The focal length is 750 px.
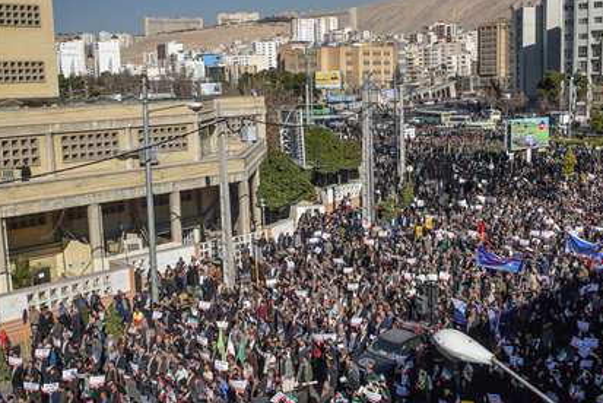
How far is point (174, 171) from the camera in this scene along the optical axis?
30.6 meters

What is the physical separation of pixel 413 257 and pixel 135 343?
1035 cm

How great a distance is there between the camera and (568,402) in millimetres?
14182

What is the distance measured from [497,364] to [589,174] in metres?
38.6

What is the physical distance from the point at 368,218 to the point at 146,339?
13.7 metres

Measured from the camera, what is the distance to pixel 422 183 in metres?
41.2

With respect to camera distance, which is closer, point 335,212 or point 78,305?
point 78,305

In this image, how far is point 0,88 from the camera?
31.7 m

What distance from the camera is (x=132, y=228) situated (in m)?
33.1

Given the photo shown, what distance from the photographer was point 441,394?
14.7m

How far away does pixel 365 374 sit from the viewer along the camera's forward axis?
1605 centimetres

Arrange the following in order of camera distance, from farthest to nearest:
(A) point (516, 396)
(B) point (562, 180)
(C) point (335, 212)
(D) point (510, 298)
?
(B) point (562, 180) → (C) point (335, 212) → (D) point (510, 298) → (A) point (516, 396)

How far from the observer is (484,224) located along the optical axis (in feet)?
96.1

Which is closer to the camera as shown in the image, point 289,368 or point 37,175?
point 289,368

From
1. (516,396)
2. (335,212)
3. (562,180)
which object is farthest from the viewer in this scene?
(562,180)

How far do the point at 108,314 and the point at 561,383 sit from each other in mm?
11748

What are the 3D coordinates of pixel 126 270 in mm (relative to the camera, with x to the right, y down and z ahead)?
(-5853, 2323, 25296)

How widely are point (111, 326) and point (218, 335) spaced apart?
324 centimetres

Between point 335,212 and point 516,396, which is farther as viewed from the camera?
point 335,212

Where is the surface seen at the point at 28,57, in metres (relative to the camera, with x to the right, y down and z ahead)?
(-11.60, -6.12, 32.37)

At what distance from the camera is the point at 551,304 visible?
2020cm

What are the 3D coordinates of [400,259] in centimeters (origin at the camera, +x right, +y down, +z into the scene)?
(328, 190, 2460)

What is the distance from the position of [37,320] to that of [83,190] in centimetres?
762
